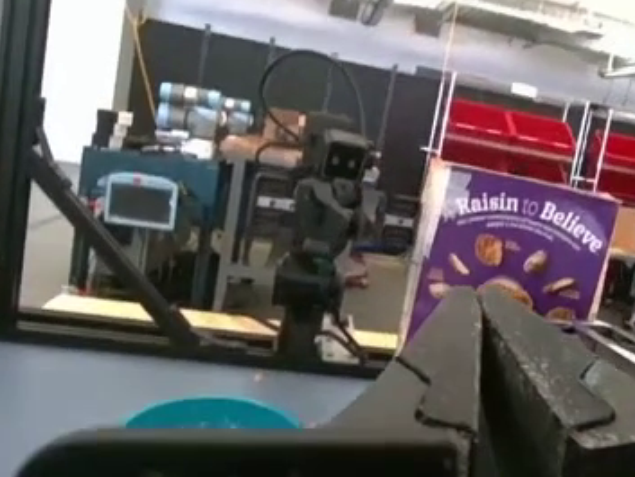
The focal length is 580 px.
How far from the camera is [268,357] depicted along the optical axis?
772 millimetres

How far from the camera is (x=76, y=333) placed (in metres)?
0.765

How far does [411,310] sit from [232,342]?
258mm

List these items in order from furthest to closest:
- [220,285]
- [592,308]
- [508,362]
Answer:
[220,285] → [592,308] → [508,362]

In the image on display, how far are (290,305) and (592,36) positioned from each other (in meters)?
4.580

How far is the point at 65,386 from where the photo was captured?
2.201 ft

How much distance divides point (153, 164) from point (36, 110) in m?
2.061

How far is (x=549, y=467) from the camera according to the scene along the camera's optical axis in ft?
0.205

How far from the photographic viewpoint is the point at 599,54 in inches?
172.53

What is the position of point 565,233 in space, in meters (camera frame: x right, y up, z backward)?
(0.263, 0.005, -0.582)

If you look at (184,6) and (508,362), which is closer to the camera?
(508,362)

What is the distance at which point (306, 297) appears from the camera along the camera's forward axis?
763 millimetres

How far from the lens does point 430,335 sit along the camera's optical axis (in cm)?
8.1

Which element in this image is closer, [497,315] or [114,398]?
[497,315]

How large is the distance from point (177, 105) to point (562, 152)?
302.3cm

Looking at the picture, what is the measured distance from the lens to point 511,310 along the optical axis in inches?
3.46

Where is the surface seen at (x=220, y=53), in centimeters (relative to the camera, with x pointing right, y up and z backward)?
(-73.7, 145.1, -464.9)

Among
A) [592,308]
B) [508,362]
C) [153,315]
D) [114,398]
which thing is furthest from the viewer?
[153,315]

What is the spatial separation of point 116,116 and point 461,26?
290.9 centimetres

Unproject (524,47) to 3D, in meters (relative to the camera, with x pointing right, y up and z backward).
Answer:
(1.686, 1.558, -4.465)

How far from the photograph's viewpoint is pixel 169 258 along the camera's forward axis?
3165 mm

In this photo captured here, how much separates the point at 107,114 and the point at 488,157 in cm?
283.7

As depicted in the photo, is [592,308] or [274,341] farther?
[274,341]
